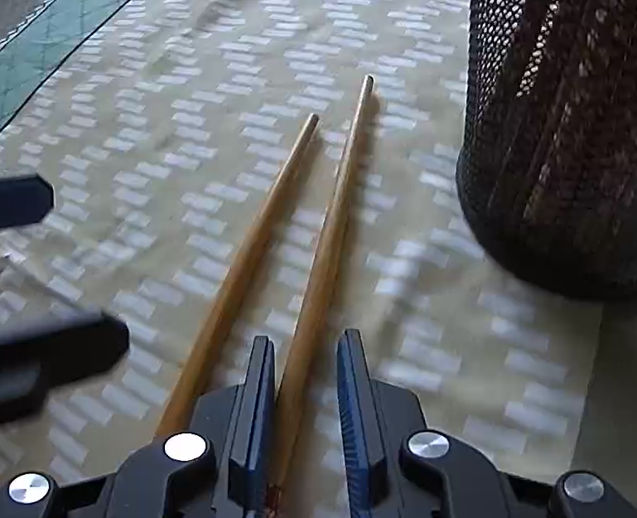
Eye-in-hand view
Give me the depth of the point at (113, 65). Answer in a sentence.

The point at (113, 65) sits about 22.9cm away.

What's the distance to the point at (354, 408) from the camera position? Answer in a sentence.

I'd say 9.5cm.

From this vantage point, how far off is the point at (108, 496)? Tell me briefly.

7.2cm, roughly.

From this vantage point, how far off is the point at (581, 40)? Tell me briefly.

7.4cm or so.

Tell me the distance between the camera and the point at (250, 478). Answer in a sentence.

The camera is 7.7cm from the point at (250, 478).

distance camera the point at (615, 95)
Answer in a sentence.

That's 7.8cm.

